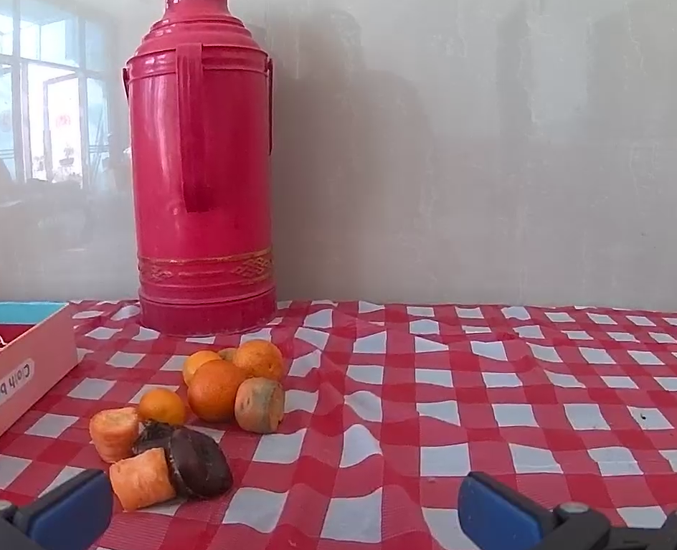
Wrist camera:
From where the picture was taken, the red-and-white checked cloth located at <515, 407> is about 37.1 centimeters away.
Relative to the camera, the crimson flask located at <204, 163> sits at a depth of 46.6 centimeters.
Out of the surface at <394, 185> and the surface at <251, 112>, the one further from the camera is the surface at <394, 185>.
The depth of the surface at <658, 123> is 59.4 centimeters.
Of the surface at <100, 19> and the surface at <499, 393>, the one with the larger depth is the surface at <100, 19>.
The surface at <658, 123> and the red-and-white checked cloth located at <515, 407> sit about 47.5 centimeters from each other.
